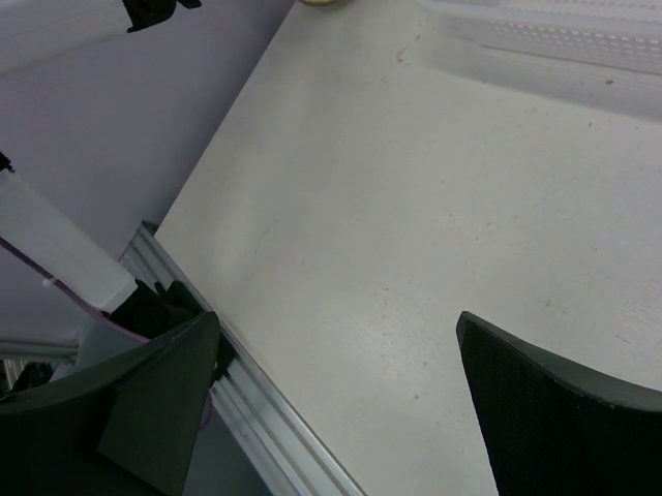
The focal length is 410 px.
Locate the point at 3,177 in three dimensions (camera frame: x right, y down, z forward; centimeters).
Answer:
(-31.7, -7.3, 37.9)

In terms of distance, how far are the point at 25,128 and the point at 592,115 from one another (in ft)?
2.471

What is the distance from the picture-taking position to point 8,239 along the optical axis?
40.2cm

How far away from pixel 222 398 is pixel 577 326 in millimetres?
449

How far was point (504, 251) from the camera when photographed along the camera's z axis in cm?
41.4

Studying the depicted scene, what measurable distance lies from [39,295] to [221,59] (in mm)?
550

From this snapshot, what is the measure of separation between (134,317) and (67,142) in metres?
0.341

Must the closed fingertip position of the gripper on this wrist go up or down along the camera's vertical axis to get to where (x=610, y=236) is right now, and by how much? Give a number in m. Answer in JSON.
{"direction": "up", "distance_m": 0.035}

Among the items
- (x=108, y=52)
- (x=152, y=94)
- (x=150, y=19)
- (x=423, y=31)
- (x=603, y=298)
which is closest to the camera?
(x=603, y=298)

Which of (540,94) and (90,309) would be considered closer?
(540,94)

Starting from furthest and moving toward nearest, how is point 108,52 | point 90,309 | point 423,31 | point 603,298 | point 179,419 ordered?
point 108,52, point 423,31, point 90,309, point 603,298, point 179,419

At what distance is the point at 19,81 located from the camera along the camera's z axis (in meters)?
0.571

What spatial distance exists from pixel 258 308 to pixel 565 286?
15.29 inches

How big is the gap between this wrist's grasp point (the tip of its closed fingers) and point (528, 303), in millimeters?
302

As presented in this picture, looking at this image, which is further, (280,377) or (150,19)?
(280,377)

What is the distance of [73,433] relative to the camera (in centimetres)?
6.7

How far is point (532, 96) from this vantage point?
0.442 metres

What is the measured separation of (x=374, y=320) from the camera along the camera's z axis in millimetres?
473

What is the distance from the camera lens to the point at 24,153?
0.615 m

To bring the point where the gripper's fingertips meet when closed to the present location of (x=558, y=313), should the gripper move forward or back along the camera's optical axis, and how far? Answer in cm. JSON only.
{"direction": "forward", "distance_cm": 22.3}

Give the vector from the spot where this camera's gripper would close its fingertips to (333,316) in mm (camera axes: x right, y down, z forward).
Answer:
(-6, 59, 356)

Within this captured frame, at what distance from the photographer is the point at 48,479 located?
0.064 meters

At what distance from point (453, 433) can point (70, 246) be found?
0.451 metres

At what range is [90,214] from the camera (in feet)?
2.389

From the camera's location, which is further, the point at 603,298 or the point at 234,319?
the point at 234,319

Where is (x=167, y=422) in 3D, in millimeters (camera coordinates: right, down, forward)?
(-44, 43, 103)

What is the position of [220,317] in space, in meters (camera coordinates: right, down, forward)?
(-0.180, 0.096, 0.618)
